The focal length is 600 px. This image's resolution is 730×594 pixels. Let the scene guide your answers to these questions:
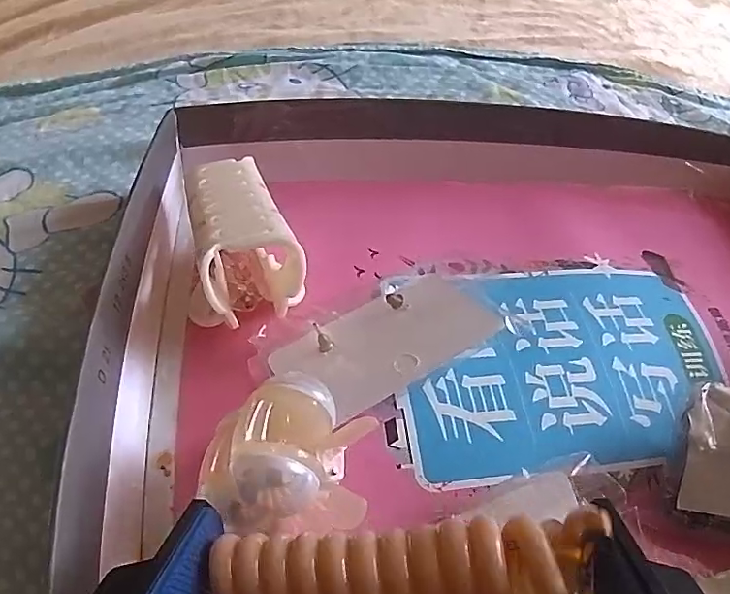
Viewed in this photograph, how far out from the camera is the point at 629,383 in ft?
0.596

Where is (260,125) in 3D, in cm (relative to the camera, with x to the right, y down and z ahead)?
(-4.2, -7.0, 23.3)

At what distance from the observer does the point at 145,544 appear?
5.45 inches

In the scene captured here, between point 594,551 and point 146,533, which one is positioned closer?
point 594,551

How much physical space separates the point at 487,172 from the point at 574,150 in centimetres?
4.3

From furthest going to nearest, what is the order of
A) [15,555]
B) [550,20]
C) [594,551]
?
[550,20] > [15,555] > [594,551]

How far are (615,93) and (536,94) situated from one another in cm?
6.7

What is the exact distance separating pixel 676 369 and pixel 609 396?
33 mm

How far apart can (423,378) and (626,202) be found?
0.160 m

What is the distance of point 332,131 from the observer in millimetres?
239

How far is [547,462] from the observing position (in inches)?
6.30

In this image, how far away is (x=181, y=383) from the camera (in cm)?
17.5

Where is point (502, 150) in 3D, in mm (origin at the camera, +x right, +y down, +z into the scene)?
(59, -65, 252)

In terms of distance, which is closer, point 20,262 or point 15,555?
point 15,555

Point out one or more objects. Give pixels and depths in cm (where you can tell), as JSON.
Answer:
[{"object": "blue printed booklet", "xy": [543, 385], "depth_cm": 17.9}, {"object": "clear hair clip", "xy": [271, 453]}]

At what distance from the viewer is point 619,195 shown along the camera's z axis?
26.5cm

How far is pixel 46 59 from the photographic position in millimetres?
349

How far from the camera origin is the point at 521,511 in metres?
0.129
